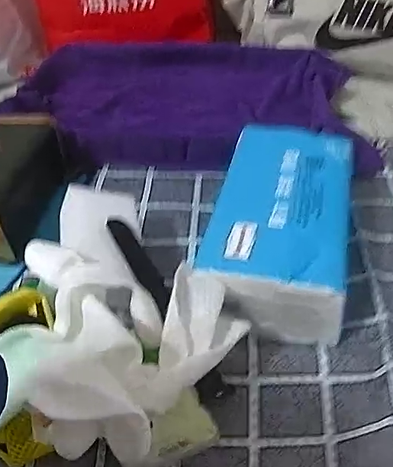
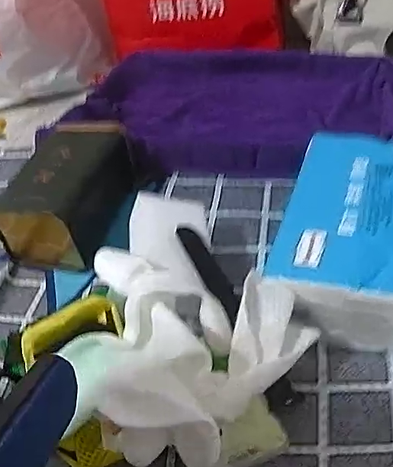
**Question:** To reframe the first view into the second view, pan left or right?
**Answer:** Left

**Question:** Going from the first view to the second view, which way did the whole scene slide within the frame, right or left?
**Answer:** Right

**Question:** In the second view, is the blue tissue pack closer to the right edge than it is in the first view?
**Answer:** Yes

